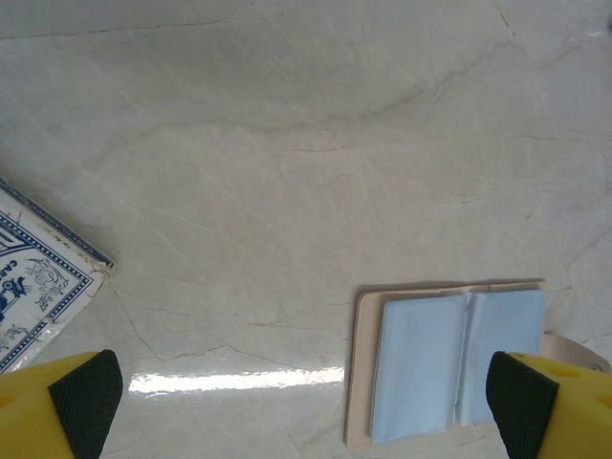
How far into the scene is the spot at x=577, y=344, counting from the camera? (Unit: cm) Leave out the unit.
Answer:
28
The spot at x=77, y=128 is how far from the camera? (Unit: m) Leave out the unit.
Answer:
0.17
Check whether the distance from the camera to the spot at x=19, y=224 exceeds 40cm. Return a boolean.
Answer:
False
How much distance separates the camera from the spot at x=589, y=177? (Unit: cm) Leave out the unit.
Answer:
28
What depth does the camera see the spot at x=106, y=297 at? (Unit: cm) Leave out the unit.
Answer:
18
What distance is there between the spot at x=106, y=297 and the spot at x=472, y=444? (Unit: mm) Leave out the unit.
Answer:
274
